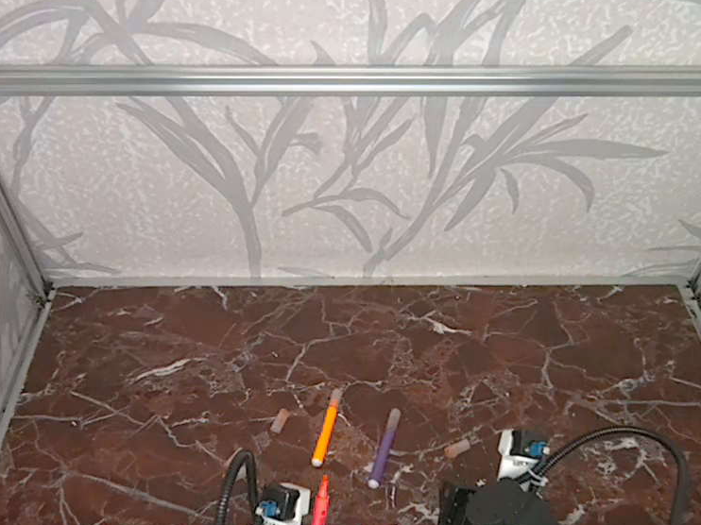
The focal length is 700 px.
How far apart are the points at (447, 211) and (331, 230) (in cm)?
20.0
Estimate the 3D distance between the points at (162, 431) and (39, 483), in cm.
18.2
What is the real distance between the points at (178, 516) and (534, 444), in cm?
50.5
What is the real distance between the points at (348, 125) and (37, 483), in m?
0.693
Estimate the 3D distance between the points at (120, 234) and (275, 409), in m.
0.425
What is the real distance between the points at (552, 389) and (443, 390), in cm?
17.1
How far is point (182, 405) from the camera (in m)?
1.077
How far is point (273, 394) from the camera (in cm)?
109.3
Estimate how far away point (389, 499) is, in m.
0.972
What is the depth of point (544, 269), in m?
1.271
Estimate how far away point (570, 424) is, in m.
1.054
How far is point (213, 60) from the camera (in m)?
0.968
